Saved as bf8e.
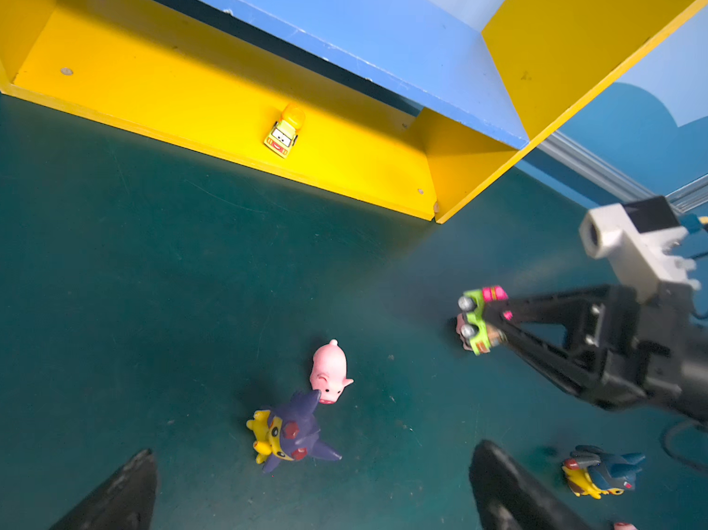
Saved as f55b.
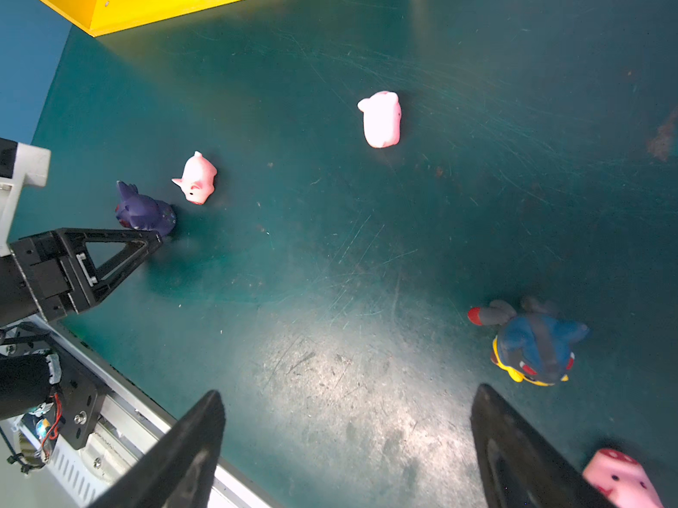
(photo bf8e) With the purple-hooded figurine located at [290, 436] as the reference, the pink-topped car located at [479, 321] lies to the right in the picture.
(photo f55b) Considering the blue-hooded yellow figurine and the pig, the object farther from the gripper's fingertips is the pig.
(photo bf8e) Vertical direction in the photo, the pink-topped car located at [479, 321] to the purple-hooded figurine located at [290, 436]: down.
